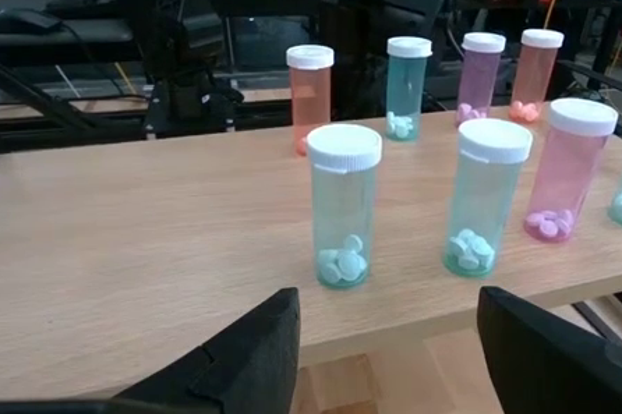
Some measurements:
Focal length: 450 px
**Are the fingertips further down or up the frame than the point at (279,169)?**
down

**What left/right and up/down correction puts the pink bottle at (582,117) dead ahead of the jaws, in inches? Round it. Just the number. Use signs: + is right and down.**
[3, -1]

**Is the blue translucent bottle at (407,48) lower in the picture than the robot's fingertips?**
no

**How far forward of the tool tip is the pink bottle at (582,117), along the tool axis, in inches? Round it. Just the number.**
4

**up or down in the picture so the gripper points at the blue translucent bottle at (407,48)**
up

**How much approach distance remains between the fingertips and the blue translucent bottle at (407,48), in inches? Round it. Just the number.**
8

